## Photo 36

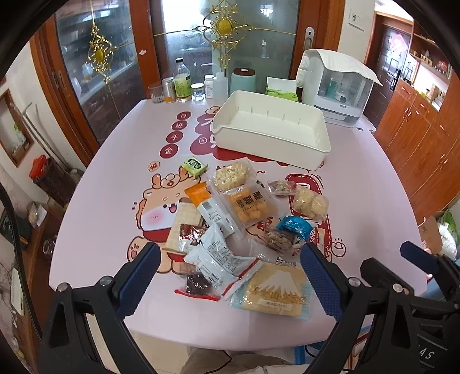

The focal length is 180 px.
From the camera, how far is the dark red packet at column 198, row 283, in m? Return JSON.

{"estimate_m": 0.275}

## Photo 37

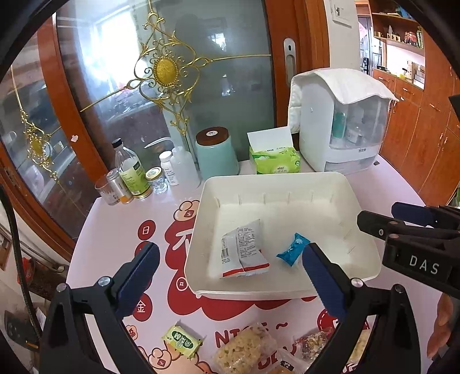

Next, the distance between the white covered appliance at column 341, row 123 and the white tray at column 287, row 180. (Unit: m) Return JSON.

{"estimate_m": 0.208}

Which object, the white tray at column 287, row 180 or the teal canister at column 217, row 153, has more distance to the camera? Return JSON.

{"estimate": "teal canister"}

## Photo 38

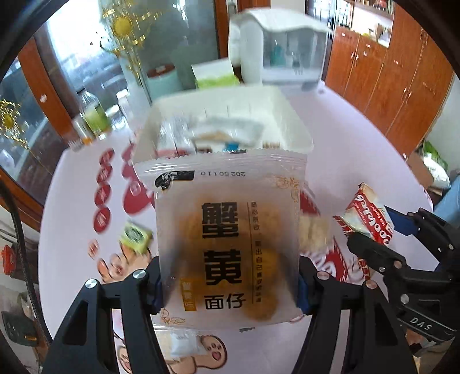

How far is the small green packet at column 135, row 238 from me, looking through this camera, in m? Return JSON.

{"estimate_m": 0.270}

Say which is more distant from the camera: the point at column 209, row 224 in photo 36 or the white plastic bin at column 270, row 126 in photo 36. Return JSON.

{"estimate": "white plastic bin at column 270, row 126 in photo 36"}

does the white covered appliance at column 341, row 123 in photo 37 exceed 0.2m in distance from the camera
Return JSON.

{"estimate": true}

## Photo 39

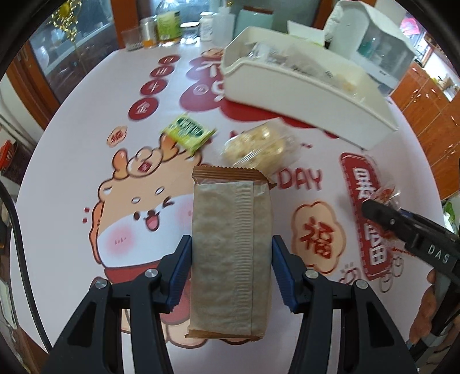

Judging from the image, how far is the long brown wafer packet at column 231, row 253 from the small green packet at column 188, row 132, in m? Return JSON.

{"estimate_m": 0.164}

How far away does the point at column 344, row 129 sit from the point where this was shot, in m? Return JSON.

{"estimate_m": 0.241}

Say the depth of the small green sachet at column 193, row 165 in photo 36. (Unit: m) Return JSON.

{"estimate_m": 0.427}

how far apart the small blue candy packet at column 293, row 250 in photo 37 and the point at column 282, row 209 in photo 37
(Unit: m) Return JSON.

{"estimate_m": 0.120}

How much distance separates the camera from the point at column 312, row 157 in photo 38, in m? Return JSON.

{"estimate_m": 0.361}

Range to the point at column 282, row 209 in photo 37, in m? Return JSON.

{"estimate_m": 0.401}

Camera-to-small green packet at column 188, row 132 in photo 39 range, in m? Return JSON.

{"estimate_m": 0.214}

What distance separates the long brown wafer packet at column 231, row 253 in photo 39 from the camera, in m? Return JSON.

{"estimate_m": 0.105}

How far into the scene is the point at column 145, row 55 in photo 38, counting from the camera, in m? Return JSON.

{"estimate_m": 0.390}

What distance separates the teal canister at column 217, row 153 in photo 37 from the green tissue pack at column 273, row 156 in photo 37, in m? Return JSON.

{"estimate_m": 0.147}

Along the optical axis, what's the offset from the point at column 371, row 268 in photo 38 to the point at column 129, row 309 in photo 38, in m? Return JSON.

{"estimate_m": -0.042}

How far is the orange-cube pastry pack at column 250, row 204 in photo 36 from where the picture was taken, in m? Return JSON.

{"estimate_m": 0.337}

